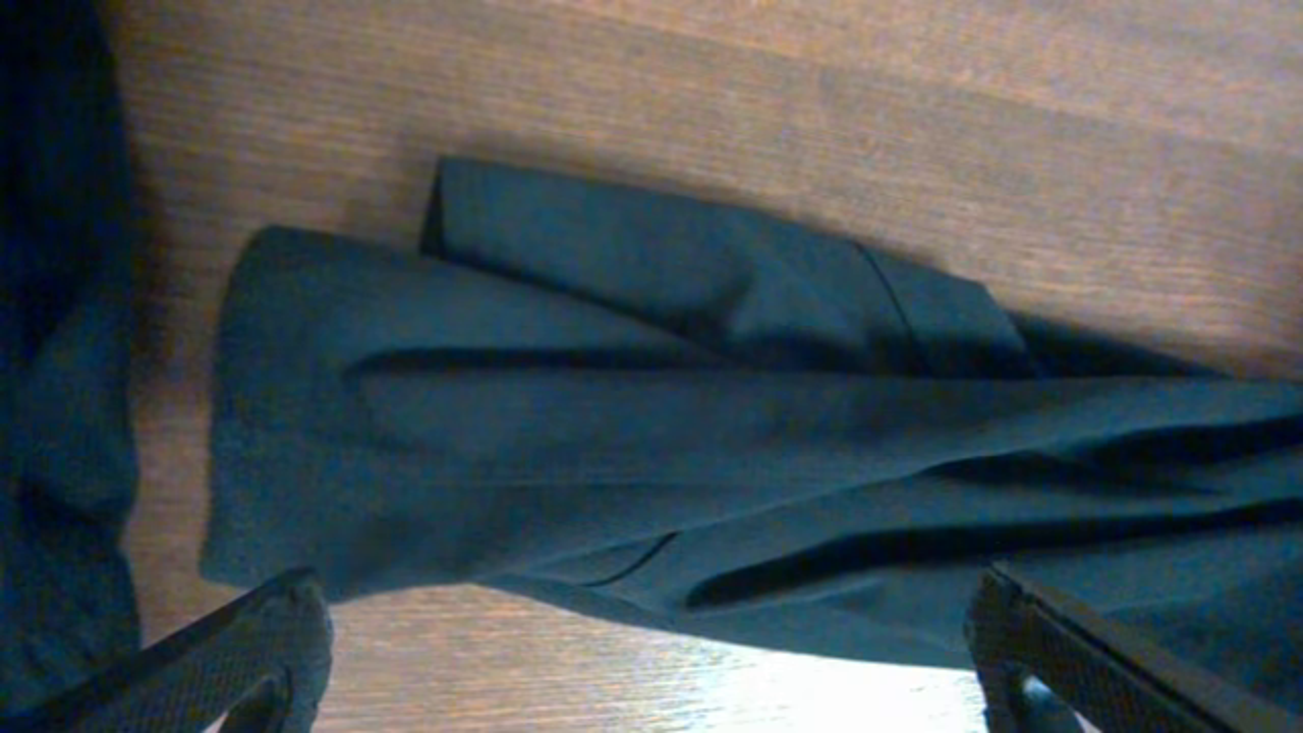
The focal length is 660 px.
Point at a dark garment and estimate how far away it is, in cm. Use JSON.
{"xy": [654, 414], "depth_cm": 17.5}
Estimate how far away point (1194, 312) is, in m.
0.25
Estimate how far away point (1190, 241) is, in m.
0.25
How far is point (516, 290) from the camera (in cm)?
17.2
